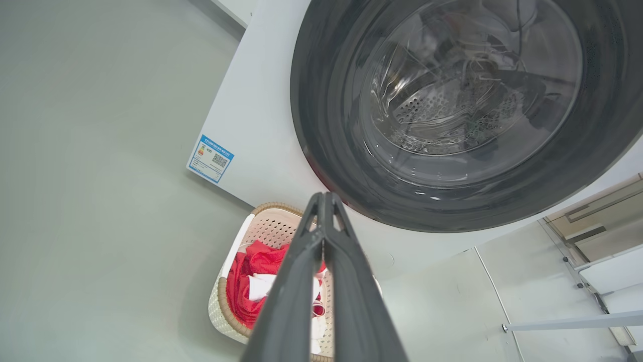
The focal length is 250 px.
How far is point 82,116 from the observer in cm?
46.2

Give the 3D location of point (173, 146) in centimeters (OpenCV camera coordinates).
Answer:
(-34.5, -10.6, 55.9)

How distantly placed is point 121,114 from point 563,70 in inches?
30.70

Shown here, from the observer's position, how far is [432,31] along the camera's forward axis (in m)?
0.310

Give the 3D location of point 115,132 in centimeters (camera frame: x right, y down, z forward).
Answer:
(-42.6, -12.2, 48.8)

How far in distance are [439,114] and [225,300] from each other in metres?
0.429

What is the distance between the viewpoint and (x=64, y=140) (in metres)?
0.421

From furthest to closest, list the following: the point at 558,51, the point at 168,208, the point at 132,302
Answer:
1. the point at 168,208
2. the point at 132,302
3. the point at 558,51

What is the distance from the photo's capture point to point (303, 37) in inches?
11.72

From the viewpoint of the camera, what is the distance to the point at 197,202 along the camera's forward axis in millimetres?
527

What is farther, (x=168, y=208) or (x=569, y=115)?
(x=168, y=208)

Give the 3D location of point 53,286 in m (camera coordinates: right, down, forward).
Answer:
(-0.377, 0.133, 0.320)

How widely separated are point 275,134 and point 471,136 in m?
0.335

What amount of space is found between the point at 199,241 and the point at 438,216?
0.475m

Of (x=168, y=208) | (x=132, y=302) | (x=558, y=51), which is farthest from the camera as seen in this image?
(x=168, y=208)

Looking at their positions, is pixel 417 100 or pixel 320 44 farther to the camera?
pixel 417 100

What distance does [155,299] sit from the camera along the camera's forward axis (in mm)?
391

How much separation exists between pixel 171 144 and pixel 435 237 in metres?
0.631

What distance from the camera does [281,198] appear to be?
51.9 cm

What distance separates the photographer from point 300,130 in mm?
379

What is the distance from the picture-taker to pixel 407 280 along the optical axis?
2.747 ft

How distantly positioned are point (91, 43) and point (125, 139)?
29.3cm

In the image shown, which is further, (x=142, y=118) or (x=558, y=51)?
(x=142, y=118)
